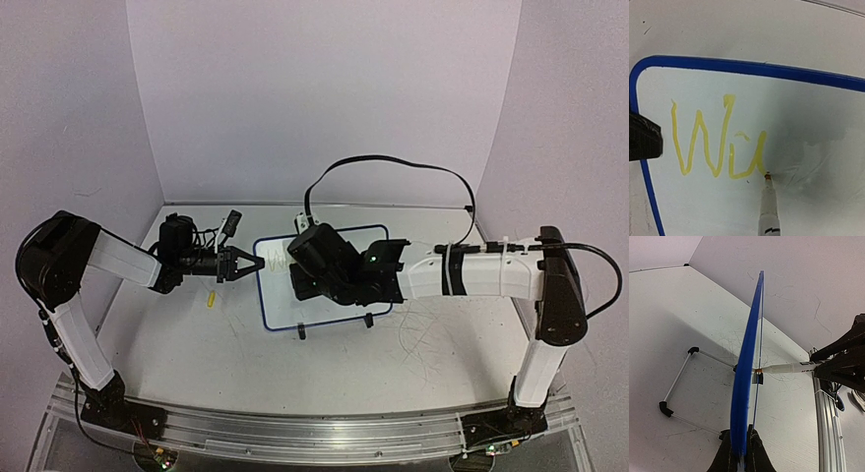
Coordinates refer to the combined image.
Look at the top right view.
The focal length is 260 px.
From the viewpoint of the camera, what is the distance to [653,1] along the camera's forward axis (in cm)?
54.9

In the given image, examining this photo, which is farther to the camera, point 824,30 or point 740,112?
point 824,30

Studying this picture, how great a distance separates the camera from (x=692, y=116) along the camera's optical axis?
0.142 meters

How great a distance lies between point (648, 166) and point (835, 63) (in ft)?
1.061

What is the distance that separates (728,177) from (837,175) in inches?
2.53

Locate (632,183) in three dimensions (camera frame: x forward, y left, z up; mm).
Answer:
(305, 150, -82)

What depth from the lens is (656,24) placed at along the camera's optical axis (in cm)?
49.2

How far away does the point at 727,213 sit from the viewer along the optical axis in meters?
0.167

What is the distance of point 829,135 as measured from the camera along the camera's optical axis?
12.6 cm

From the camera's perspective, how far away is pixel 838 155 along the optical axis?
12.8 centimetres

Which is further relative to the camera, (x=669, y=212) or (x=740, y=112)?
(x=669, y=212)

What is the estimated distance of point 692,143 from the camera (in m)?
0.150

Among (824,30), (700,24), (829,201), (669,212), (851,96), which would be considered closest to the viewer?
(851,96)

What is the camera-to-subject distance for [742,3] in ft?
1.645

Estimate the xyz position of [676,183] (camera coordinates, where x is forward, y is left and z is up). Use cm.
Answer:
(16.7, 4.8, -4.4)

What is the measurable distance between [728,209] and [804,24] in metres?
0.384

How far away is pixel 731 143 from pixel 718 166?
0.019m
